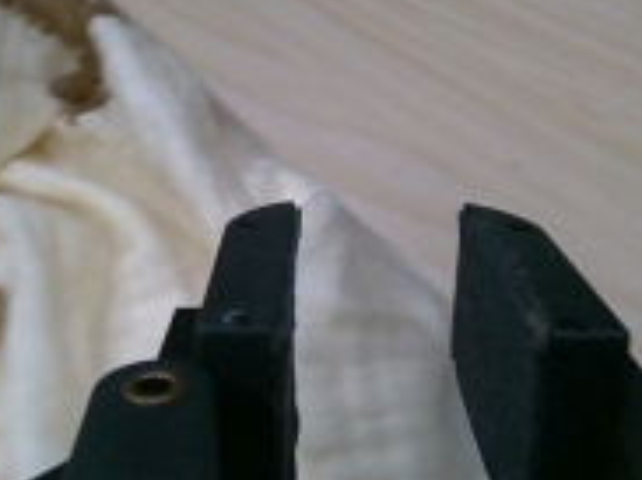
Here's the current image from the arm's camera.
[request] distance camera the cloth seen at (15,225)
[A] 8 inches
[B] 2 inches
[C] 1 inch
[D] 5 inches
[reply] A
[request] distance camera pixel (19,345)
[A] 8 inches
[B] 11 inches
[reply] A
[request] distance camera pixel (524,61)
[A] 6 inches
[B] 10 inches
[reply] B
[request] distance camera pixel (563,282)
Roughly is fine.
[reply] 3 inches
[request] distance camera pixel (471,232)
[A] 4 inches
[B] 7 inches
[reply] A
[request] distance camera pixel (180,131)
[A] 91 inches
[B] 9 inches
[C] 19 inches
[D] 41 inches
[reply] B
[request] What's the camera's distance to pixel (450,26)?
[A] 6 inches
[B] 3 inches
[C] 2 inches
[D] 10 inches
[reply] D
